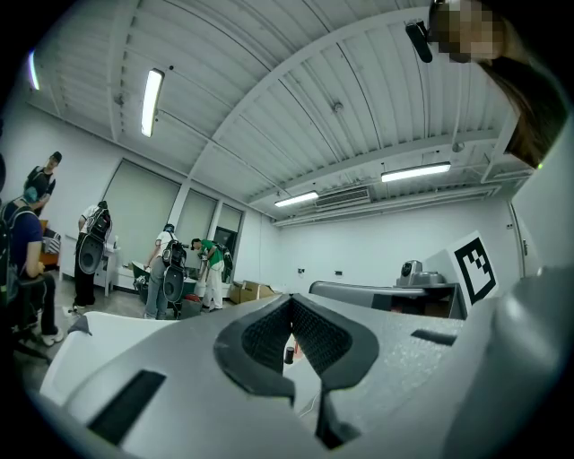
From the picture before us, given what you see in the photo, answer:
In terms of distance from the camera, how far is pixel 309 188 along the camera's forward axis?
316.3 cm

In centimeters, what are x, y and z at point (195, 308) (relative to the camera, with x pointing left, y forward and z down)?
(129.2, 151.8, 111.8)

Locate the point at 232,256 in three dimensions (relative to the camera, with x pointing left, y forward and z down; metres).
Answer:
(1.582, 3.653, 0.790)

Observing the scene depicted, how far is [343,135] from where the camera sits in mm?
1696

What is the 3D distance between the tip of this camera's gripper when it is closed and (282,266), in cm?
454.1

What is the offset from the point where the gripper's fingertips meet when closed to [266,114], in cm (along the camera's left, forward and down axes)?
(29.9, 138.7, -161.0)

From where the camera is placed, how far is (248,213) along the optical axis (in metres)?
4.094

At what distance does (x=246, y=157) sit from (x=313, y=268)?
3.291 metres

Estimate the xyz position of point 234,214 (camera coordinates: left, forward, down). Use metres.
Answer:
(1.619, 3.901, -0.436)

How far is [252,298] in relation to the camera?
266.0 centimetres

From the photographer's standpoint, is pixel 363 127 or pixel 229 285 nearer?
pixel 363 127

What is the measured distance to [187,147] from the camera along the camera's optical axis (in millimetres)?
2030

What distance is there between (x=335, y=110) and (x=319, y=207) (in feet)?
8.074

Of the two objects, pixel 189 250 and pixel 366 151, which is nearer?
pixel 366 151

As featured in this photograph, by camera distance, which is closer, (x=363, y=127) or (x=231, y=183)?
(x=363, y=127)

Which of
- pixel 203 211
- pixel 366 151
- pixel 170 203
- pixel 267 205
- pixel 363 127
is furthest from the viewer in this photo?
pixel 267 205

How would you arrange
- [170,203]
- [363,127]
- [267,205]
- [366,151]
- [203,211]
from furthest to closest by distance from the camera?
[267,205]
[203,211]
[170,203]
[366,151]
[363,127]

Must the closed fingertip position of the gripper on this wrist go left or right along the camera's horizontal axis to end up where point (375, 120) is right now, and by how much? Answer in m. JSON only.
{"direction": "right", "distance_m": 1.151}

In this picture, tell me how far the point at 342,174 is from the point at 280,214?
2714mm

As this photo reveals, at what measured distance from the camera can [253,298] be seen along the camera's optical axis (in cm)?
264.4

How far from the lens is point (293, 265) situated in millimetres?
4219

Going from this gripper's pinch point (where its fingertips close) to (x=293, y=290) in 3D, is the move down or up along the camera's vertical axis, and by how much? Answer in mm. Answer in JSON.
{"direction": "down", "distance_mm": 1840}

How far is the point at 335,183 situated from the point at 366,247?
1.760 metres

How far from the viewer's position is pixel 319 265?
3.716 meters

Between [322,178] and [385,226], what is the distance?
201.8 centimetres

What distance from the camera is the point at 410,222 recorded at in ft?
8.470

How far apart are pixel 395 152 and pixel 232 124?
98.30 inches
